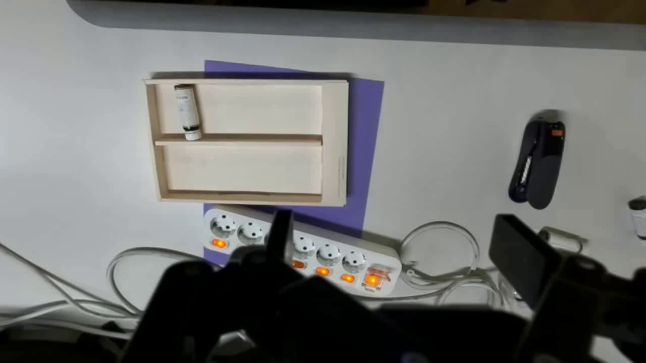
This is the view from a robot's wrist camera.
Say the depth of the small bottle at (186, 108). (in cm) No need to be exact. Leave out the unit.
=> 51
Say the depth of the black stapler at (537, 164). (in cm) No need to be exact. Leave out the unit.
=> 51
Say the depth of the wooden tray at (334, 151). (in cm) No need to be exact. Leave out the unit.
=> 54
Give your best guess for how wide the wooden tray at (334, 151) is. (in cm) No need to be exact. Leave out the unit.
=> 18
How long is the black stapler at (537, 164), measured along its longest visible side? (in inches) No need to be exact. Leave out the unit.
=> 5
